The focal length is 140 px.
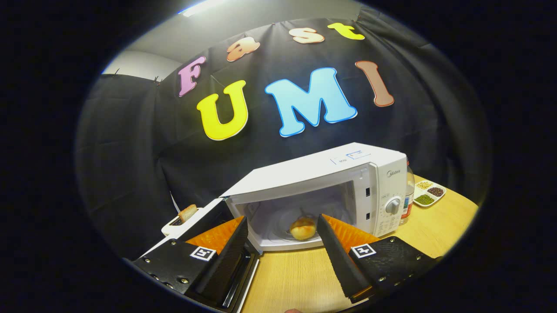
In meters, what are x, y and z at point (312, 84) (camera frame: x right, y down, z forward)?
(0.136, -0.407, 0.548)

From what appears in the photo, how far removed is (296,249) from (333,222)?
28.5 centimetres

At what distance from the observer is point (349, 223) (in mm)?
317

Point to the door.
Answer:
[209, 226]

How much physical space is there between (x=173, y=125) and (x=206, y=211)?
32.42 inches

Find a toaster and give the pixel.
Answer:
(182, 219)

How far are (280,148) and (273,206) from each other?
29.5cm

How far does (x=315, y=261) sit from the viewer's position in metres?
0.257

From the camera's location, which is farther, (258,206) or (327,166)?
(258,206)

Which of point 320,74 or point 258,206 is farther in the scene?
point 320,74

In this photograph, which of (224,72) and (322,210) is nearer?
(322,210)

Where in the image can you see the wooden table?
(296,274)

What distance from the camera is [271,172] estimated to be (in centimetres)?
37.7

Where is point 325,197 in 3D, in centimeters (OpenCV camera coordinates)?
(16.2, 15.0, 50.1)

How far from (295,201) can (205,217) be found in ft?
1.285

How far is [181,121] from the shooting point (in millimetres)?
689

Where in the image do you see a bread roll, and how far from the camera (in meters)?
(303, 228), 0.317 meters

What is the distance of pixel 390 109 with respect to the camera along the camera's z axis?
19.48 inches

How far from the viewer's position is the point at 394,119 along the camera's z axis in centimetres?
50.1

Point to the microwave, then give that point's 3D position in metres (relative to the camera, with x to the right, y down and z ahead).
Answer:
(322, 182), at (0.071, 0.042, 0.243)

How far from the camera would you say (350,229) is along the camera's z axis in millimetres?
102

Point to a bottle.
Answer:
(408, 198)

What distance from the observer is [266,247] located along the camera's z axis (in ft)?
1.034
